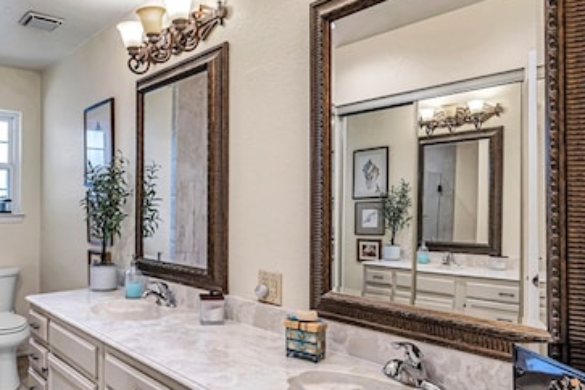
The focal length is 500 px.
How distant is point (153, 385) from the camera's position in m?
1.52

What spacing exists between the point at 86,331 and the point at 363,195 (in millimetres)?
1182

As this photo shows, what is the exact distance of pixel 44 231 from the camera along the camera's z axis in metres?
3.84

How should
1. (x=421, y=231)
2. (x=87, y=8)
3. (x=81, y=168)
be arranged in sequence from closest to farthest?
(x=421, y=231)
(x=87, y=8)
(x=81, y=168)

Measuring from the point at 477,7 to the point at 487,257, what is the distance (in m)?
0.68

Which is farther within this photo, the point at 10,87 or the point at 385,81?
the point at 10,87

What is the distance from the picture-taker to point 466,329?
55.5 inches

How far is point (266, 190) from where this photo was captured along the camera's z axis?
6.49 ft

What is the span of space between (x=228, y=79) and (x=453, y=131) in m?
1.01

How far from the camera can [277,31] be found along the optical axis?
194cm

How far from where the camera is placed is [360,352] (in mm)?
1633

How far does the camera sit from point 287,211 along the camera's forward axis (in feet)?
6.23

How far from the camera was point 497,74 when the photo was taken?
4.69 feet

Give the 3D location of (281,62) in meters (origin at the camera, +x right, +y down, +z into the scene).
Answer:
(-0.05, -0.51, 1.93)

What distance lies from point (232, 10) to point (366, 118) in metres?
0.87

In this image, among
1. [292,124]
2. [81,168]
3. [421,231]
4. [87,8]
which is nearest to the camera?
[421,231]

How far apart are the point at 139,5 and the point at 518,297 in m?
2.42

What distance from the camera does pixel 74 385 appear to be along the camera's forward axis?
1947mm

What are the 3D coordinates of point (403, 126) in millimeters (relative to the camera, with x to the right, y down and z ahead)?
(333, -214, 1631)

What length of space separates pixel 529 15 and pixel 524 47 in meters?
0.08

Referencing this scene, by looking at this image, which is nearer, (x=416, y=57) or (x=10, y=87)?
(x=416, y=57)

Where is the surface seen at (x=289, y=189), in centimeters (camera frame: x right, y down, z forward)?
(-2, -2, 189)
